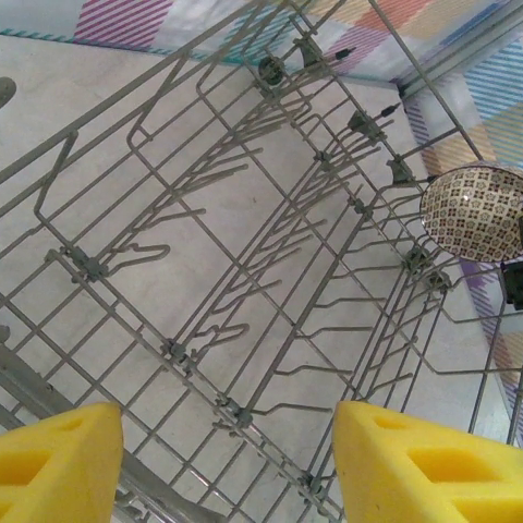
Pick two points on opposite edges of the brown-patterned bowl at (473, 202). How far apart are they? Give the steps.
True span ≈ 9.3 cm
Edge pixels: (465, 257), (485, 161)
Span in pixels = sqrt((485 - 465)^2 + (257 - 161)^2) = 98 px
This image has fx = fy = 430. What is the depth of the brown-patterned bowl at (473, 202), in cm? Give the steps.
Distance = focal length * true span / span in pixels = 430 * 9.3 / 98 = 40.8 cm
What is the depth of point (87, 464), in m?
0.072
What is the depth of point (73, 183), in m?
0.391
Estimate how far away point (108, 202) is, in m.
0.404
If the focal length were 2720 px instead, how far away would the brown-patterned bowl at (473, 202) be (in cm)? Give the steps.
Distance = focal length * true span / span in pixels = 2720 * 9.3 / 98 = 258.1 cm
